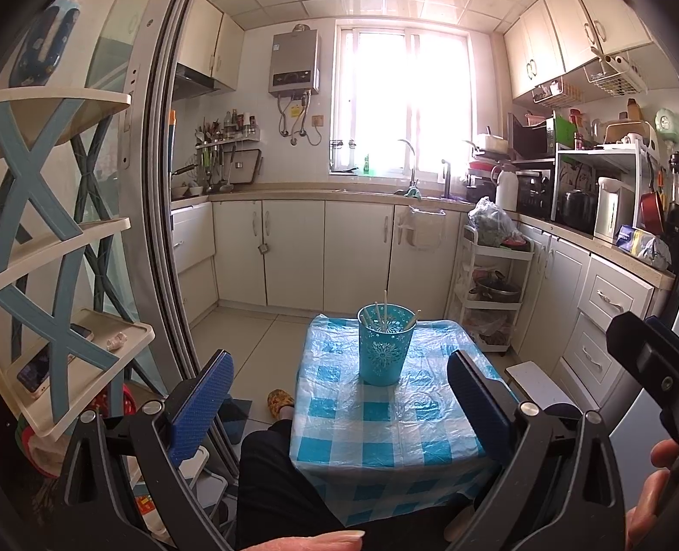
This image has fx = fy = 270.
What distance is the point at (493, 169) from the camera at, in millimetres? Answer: 1302 mm
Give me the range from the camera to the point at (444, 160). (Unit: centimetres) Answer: 157.2 cm
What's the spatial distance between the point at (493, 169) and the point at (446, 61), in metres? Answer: 1.101 m
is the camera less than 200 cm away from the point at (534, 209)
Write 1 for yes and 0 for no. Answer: 1
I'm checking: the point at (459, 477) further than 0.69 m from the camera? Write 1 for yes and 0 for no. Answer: 0
